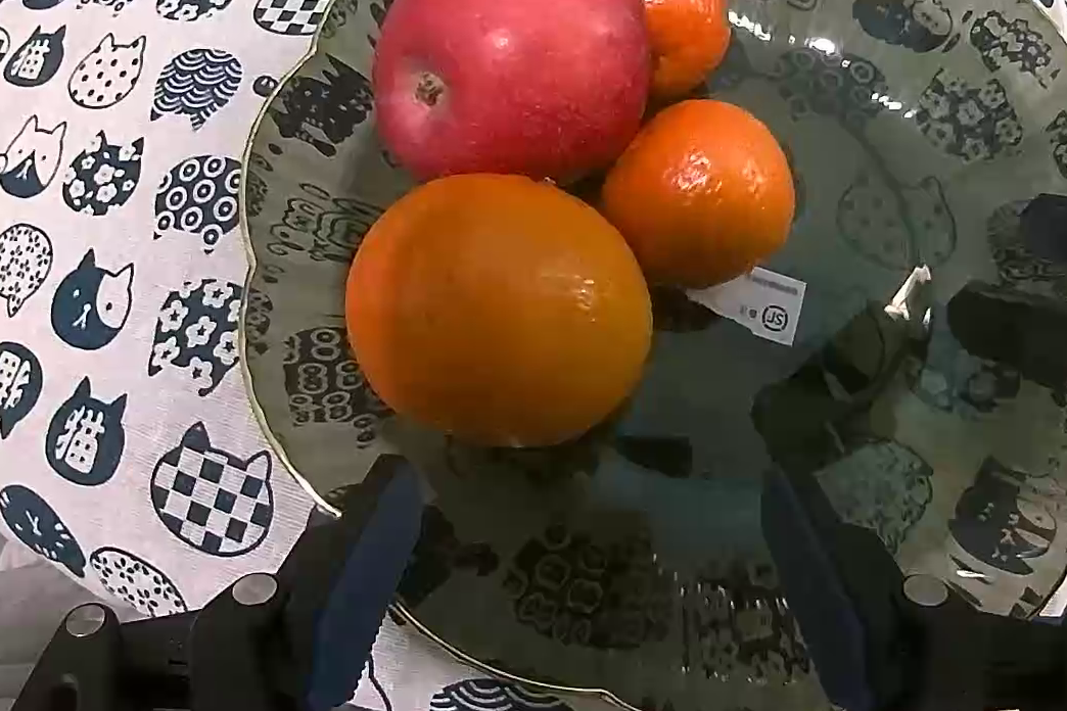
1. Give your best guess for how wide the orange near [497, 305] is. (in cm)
Somewhere near 6.1 centimetres.
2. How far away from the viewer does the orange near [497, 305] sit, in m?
Looks like 0.109 metres.
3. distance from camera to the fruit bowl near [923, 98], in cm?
Close to 19.3 centimetres.
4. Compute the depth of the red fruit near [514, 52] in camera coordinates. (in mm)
It's roughly 125 millimetres from the lens.
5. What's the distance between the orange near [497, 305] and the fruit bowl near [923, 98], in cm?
My estimate is 17.6 centimetres.
